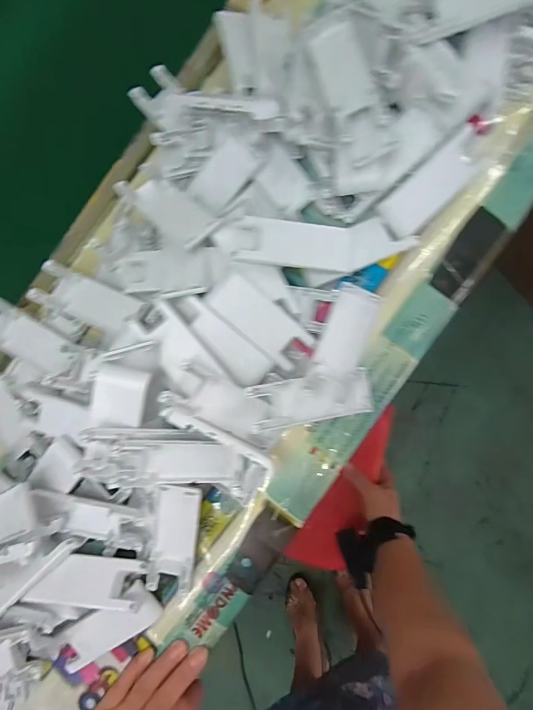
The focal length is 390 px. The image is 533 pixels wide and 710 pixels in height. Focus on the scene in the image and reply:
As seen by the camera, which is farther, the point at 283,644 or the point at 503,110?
the point at 283,644

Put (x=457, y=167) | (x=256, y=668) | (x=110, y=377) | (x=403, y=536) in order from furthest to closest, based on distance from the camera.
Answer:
1. (x=256, y=668)
2. (x=403, y=536)
3. (x=457, y=167)
4. (x=110, y=377)

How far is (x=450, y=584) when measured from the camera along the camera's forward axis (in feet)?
3.173

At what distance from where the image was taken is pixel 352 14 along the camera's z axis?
12.56 inches

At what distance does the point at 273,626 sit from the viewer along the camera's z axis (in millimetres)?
1025

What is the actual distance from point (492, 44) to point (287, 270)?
0.823ft

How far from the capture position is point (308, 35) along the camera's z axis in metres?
0.327

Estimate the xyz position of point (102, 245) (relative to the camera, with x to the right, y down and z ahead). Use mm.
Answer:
(-159, -106, 374)

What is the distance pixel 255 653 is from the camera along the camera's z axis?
1021 mm

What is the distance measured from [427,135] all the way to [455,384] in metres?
0.817

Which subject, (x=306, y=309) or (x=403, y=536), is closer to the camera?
(x=306, y=309)

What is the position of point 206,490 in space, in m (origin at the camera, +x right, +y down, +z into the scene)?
(-0.055, 0.124, 0.354)

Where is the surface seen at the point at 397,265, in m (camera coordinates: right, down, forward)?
(0.117, -0.080, 0.346)

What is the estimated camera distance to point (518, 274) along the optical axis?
96.8 centimetres

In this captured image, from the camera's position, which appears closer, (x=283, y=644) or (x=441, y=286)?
(x=441, y=286)

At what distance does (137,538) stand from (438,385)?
34.21 inches

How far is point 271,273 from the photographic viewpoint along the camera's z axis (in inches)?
13.24

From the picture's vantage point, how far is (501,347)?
0.973m

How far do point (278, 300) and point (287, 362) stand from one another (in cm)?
5.5

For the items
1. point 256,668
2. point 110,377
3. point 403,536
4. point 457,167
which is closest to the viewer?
point 110,377

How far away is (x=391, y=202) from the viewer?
33.6cm

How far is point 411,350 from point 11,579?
1.285 feet

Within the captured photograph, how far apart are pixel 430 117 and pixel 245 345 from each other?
0.240 metres
